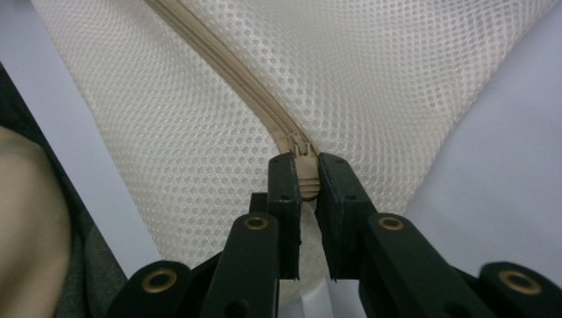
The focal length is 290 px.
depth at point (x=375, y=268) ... 6.4cm
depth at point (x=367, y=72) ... 13.4cm
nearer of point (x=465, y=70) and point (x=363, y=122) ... Point (x=363, y=122)
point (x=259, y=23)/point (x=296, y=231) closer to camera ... Point (x=296, y=231)
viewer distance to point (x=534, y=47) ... 15.5cm
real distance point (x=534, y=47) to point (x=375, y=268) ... 17.0cm
